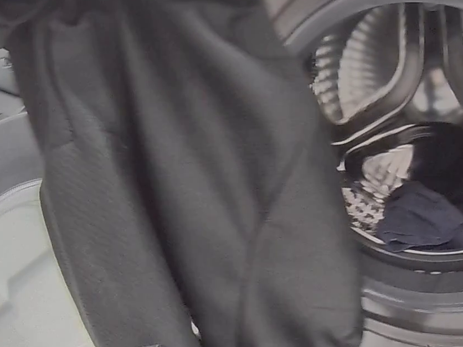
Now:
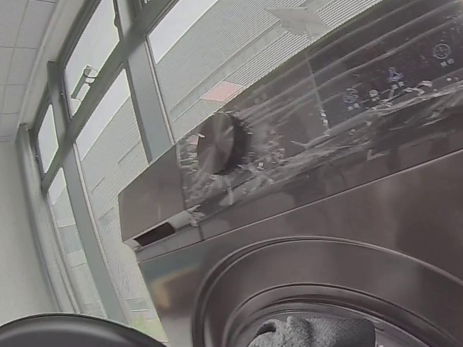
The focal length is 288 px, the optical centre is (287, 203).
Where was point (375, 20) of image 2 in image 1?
out of view
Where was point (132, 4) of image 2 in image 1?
out of view
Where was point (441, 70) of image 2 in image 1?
out of view
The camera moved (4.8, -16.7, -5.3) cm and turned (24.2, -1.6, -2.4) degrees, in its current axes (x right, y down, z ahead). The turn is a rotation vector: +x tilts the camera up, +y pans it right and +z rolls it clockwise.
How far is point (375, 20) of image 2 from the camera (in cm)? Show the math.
Same point in image 1: out of view, so can't triangulate
Depth by eye ≈ 18.0 cm
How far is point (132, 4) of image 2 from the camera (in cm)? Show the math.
Same point in image 1: out of view, so can't triangulate
Depth by eye ≈ 151.0 cm
